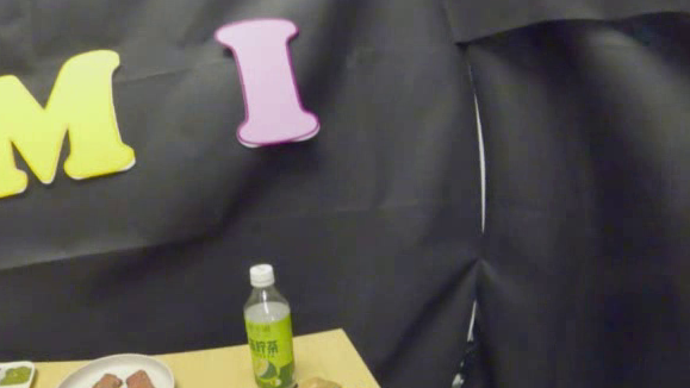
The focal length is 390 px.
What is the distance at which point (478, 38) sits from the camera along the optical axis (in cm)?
79.4

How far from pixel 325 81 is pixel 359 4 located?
25.9cm

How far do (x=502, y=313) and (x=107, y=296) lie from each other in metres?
0.899

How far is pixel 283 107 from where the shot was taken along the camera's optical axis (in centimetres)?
76.2

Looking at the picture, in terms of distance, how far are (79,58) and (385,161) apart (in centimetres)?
70.3

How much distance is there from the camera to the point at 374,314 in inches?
33.11

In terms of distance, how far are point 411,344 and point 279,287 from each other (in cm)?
38.8

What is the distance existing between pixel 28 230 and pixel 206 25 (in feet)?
2.075

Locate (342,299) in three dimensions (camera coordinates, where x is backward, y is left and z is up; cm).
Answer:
(-81.9, -0.1, -26.1)

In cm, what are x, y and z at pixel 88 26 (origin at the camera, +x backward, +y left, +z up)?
(-61.7, 49.8, 44.9)

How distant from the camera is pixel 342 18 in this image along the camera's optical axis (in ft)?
2.603

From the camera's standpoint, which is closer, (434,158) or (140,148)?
(140,148)

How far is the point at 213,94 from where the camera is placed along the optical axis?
2.357 ft

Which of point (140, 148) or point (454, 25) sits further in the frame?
point (454, 25)

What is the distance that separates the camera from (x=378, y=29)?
0.819 metres

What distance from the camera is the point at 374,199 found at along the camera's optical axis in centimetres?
82.8

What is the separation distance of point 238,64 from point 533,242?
735mm

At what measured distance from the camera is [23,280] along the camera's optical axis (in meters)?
0.566

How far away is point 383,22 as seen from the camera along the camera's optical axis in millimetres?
821

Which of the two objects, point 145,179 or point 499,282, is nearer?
point 145,179

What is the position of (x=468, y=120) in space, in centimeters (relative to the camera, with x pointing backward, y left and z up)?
(-86.2, -30.3, 20.1)
